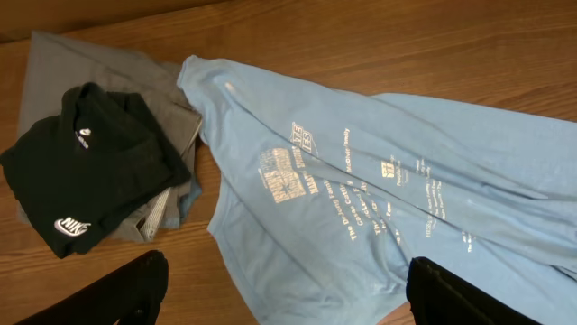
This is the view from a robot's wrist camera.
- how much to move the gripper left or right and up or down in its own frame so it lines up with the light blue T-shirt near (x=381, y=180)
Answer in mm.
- Move the gripper 145 mm to the right and 153 mm down.
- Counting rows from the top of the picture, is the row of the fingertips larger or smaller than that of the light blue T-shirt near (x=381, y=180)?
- The row number is larger for the fingertips.
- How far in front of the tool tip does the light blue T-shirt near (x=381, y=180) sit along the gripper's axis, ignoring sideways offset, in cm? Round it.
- 33 cm or so.
